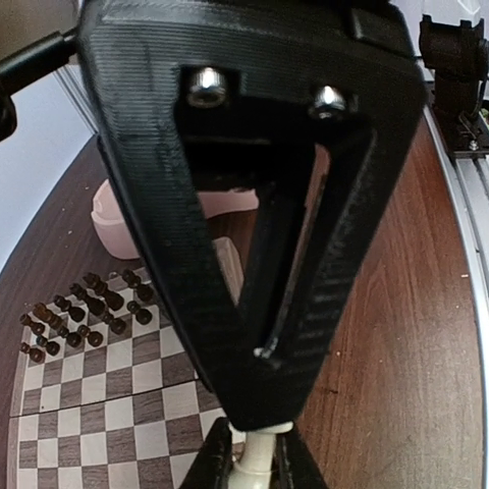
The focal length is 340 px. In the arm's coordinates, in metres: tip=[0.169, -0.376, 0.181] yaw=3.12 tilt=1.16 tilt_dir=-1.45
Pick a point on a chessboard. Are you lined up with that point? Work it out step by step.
Chessboard: pixel (117, 415)
Spot straight below the gripper: (322, 470)
Gap right in the picture ≈ -0.167 m
Gap up in the picture ≈ 0.043 m
Picture right, in the arm's axes = (cos(yaw), sin(yaw)) = (cos(3.12), sin(3.12)) = (-1.000, 0.022)
Picture up, in the arm's axes = (-sin(yaw), cos(yaw)) = (-0.022, -1.000)
Move = gap right · picture right + gap up · picture up = -0.167 · (-1.000, 0.022) + 0.043 · (-0.022, -1.000) = (0.166, -0.047) m
Goal = tip + move = (0.169, -0.376) + (0.166, -0.047) = (0.335, -0.423) m
Distance to move = √(0.166² + (-0.047)²) = 0.173 m
Lined up (within 0.02 m)? 0.173 ≥ 0.02, so no
